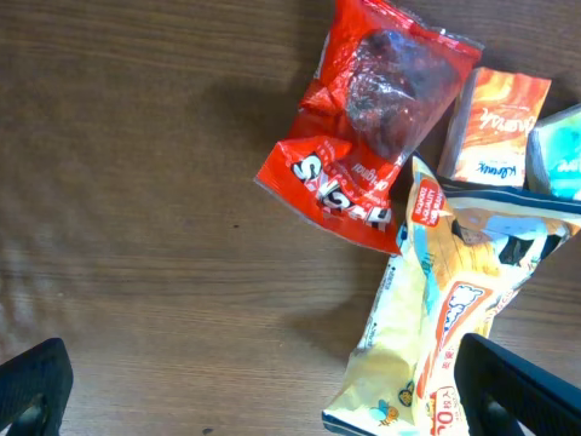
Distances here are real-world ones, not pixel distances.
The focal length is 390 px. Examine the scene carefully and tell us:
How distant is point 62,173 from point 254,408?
0.239m

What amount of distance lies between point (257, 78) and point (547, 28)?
0.688ft

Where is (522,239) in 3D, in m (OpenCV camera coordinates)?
(0.144, 0.013, 0.253)

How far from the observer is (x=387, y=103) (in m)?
0.251

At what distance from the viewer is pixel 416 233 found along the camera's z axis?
0.850 ft

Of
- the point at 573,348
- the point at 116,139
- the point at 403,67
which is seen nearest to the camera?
the point at 403,67

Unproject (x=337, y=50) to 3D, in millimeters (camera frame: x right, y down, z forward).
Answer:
(28, -103, 244)

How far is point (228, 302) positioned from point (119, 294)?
3.32 inches

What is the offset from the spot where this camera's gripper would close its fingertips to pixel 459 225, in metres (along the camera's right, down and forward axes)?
(0.110, -0.029, 0.153)

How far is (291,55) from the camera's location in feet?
0.904

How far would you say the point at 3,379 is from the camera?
6.9 cm

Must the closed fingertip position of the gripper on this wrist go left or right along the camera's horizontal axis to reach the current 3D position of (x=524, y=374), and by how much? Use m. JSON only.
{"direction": "right", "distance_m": 0.050}

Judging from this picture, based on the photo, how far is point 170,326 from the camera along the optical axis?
0.998 ft

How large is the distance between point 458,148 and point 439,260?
7.9 centimetres

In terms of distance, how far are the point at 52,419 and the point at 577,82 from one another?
368 millimetres

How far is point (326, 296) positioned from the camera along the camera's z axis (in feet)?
1.019

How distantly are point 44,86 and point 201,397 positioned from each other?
265mm

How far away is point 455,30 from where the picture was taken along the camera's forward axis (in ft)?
0.929

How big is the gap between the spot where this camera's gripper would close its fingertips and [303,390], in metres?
0.255

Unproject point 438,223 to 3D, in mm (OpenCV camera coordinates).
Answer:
(92, 3, 250)

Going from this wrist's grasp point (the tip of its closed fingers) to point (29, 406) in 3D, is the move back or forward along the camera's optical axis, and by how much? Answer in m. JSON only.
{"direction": "back", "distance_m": 0.019}

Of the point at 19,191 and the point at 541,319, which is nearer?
the point at 19,191

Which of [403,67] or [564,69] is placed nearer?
[403,67]

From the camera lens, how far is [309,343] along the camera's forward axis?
1.040ft

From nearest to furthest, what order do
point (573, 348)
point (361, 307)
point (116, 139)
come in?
point (116, 139)
point (361, 307)
point (573, 348)

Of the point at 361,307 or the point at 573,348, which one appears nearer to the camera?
the point at 361,307

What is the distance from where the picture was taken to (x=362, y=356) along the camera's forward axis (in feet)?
0.988
